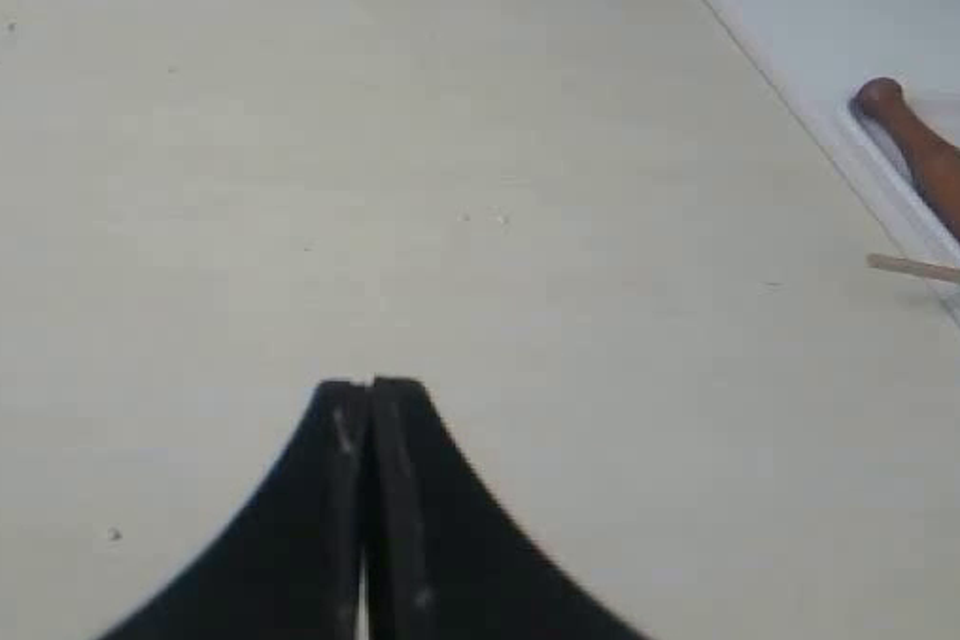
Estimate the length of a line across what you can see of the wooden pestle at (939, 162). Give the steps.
Physical size ≈ 2.7 cm
Endpoints: (915, 183), (957, 148)
Apparent size = √((957 - 915)² + (183 - 148)²) = 55 px
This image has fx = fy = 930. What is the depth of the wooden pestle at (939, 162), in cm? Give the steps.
Distance from the camera = focal length × physical size / apparent size = 930 × 2.7 / 55 = 45.7 cm
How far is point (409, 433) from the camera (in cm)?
10.0
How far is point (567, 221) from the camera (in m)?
0.442
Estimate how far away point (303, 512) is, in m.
0.083
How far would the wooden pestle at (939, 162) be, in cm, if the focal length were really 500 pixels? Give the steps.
Distance from the camera = focal length × physical size / apparent size = 500 × 2.7 / 55 = 24.5 cm
